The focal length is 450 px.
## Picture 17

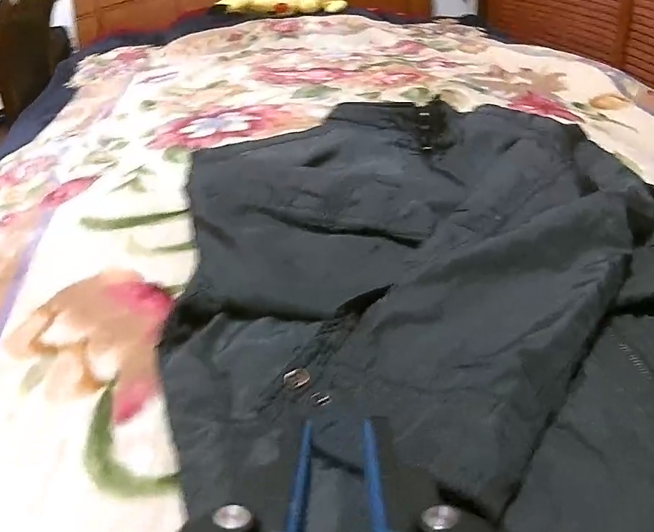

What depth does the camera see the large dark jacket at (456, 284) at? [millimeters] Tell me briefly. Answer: About 259 millimetres from the camera.
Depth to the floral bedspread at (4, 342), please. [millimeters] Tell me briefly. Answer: I'd estimate 278 millimetres.
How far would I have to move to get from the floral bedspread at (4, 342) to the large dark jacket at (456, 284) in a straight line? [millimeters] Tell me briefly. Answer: They're about 331 millimetres apart.
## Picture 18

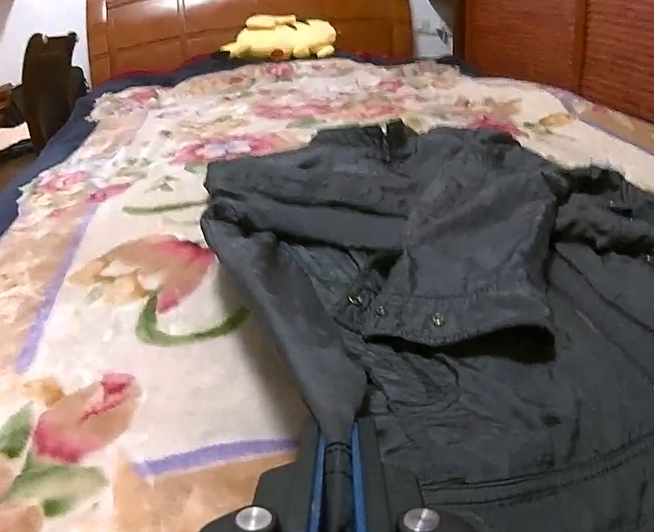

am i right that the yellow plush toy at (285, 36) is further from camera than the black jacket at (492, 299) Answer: yep
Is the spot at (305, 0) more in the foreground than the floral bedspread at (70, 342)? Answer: nope
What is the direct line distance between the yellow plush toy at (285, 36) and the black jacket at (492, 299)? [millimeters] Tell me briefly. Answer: Somewhere around 1664 millimetres.
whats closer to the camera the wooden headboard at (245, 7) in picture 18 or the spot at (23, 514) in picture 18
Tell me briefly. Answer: The closer one is the spot at (23, 514) in picture 18.
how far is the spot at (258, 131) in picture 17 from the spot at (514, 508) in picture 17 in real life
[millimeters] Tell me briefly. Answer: The distance is about 536 millimetres.
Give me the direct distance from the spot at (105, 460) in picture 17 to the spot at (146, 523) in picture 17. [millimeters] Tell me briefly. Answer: Roughly 48 millimetres.
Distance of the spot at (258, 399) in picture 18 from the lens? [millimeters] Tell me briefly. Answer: It's about 256 millimetres away.
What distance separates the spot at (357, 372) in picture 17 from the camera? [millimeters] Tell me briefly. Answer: Close to 234 millimetres.
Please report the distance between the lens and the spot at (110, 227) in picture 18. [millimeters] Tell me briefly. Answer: 520 millimetres.
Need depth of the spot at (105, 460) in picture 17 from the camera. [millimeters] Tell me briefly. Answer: 204 millimetres from the camera.
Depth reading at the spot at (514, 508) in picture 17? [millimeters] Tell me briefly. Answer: Somewhere near 159 millimetres.
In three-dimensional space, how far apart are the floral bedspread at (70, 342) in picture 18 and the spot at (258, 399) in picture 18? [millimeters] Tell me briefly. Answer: That's roughly 186 millimetres.
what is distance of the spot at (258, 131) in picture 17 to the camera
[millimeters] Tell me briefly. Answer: Close to 581 millimetres.
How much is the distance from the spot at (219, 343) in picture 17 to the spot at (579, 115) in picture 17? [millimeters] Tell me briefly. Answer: Around 701 millimetres.
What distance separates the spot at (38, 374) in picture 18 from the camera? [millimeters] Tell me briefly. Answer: Somewhere near 287 millimetres.
